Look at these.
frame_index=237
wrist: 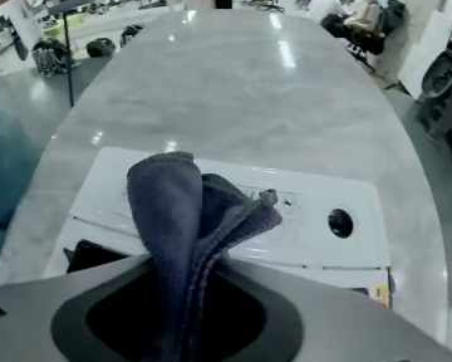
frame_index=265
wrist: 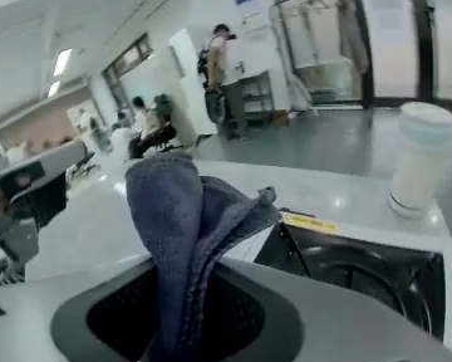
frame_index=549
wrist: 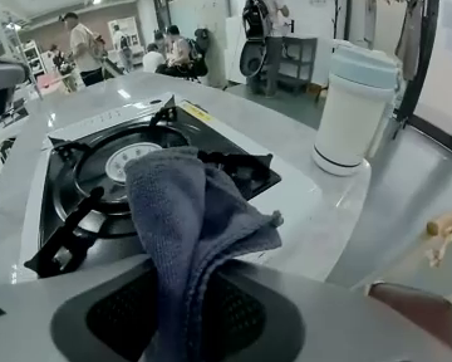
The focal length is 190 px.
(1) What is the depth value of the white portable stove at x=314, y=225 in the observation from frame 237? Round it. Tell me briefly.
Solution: Somewhere near 14 centimetres.
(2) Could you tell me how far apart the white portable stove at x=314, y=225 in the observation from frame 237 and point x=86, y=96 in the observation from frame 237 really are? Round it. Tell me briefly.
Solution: Straight line: 44 centimetres.
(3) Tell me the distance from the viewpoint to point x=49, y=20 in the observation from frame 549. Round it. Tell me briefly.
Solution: Approximately 278 centimetres.
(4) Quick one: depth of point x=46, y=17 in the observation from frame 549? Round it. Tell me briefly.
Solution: 266 centimetres.
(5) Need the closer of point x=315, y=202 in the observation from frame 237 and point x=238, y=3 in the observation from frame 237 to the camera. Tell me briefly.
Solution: point x=315, y=202 in the observation from frame 237
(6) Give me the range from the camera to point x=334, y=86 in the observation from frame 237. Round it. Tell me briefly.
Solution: The depth is 37 centimetres.
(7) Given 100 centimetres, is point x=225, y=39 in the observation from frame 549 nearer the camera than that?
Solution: No.
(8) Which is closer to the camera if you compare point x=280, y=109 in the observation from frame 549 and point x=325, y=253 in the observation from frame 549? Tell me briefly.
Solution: Point x=325, y=253 in the observation from frame 549, it seems.
